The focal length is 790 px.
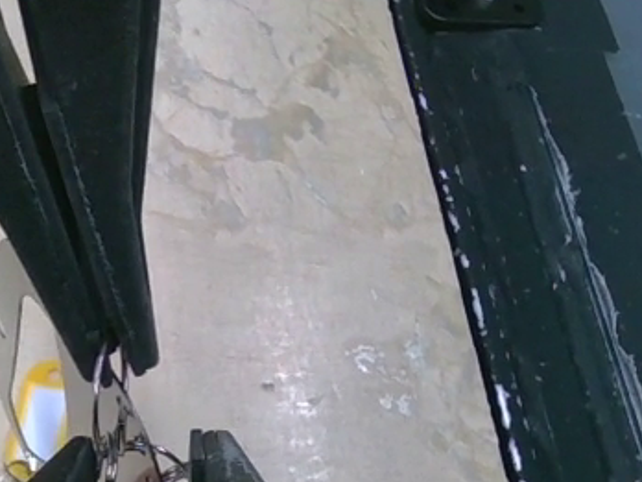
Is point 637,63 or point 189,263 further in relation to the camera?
point 637,63

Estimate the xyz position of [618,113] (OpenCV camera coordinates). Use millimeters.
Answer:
(153, -65, 453)

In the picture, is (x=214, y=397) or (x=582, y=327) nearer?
(x=214, y=397)

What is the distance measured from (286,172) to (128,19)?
0.274 meters

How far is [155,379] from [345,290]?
9.6 cm

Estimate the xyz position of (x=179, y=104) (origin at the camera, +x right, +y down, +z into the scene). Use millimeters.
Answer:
(-68, -65, 380)

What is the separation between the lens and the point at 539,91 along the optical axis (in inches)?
17.53

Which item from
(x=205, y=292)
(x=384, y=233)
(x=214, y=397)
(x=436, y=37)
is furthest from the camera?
(x=436, y=37)

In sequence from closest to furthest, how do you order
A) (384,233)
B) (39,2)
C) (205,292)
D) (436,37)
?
(39,2), (205,292), (384,233), (436,37)

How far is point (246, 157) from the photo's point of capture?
1.237 ft

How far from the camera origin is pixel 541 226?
0.405 meters

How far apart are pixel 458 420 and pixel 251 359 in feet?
0.303

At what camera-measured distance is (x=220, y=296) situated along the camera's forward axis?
13.31 inches

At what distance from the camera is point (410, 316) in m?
0.362

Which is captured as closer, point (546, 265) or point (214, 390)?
point (214, 390)

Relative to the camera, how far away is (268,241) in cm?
35.9

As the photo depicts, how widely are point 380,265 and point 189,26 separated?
15.5cm

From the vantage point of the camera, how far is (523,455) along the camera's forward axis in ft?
1.128

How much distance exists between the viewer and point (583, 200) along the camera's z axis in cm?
41.7

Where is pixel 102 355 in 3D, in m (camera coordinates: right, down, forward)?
(-0.039, 0.020, 0.135)

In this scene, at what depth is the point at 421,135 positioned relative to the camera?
41.6 centimetres

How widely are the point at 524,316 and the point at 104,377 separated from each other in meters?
0.271

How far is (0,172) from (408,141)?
1.037 ft
